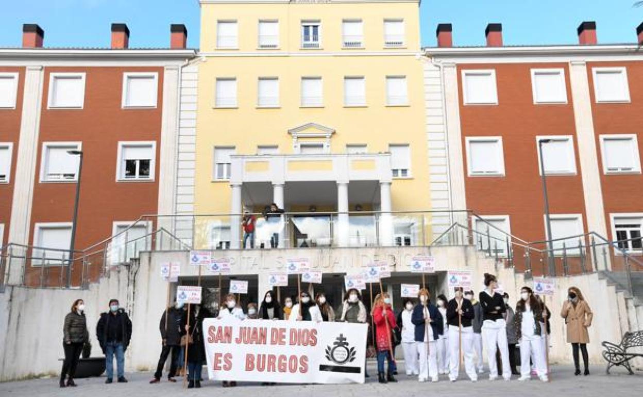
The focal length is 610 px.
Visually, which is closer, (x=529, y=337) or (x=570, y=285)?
(x=529, y=337)

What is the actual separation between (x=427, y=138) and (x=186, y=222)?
39.7 ft

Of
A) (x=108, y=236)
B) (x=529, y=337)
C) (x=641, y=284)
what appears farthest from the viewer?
(x=108, y=236)

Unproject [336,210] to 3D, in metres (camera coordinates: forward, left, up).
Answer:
(25.11, -0.61, -0.48)

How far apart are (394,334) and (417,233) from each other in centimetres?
695

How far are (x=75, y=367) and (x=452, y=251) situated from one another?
11.3m

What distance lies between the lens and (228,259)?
19.2 m

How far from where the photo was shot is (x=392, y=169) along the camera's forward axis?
27.1 meters

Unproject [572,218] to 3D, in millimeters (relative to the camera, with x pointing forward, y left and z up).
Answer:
(26031, -10732, -871)

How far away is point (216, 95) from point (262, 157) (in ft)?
19.0

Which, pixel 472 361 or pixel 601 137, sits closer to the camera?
pixel 472 361

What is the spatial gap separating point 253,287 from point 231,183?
452cm

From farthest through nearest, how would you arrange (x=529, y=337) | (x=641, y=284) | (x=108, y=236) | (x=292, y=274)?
1. (x=108, y=236)
2. (x=292, y=274)
3. (x=641, y=284)
4. (x=529, y=337)

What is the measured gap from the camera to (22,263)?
16.8m

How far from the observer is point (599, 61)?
2791cm

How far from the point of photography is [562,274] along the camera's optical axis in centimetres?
1794

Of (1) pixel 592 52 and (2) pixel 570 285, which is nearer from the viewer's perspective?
(2) pixel 570 285

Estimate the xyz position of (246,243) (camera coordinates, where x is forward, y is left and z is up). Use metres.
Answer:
(19.42, 2.41, -1.42)

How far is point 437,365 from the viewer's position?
13.0m

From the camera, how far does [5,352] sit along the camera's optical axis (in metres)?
15.6

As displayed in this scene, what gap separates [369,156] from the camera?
23.6 m

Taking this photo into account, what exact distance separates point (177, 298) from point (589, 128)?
21.3 metres

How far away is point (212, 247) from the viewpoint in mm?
19516
